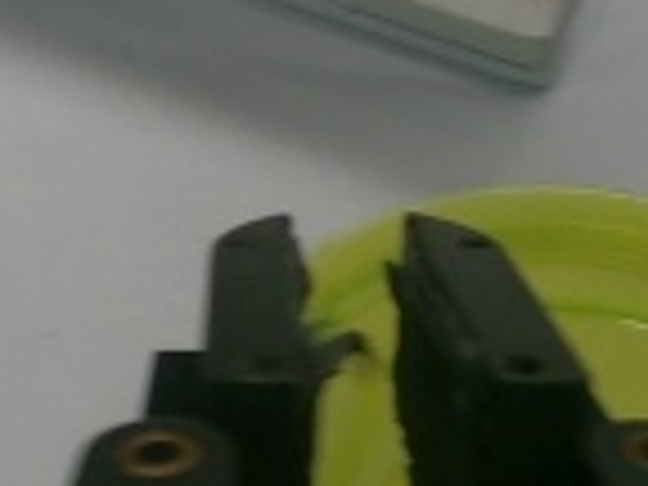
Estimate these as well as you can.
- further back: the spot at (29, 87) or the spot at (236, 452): the spot at (29, 87)
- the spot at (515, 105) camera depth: 9.5 in
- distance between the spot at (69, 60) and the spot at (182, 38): 1.2 in
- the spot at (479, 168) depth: 9.1 in
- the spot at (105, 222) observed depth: 8.8 in
